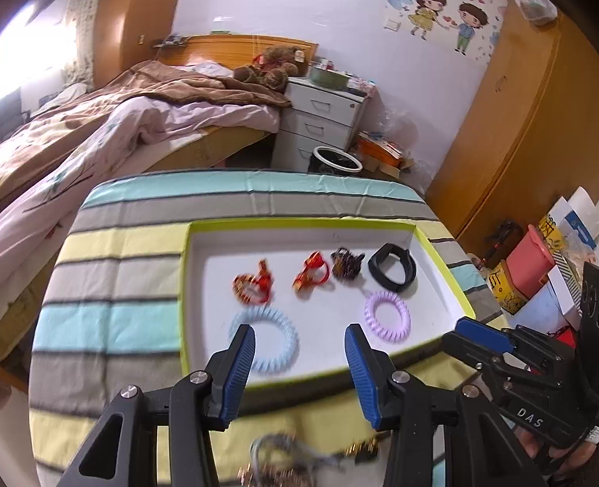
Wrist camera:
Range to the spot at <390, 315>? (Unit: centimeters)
about 22.5 centimeters
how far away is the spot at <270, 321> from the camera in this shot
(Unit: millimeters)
about 191 millimeters
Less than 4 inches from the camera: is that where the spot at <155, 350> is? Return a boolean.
false
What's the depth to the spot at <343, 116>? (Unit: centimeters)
about 109.3 centimeters
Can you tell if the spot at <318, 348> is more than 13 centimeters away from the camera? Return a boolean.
true
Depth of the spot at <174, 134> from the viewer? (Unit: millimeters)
about 683 millimeters
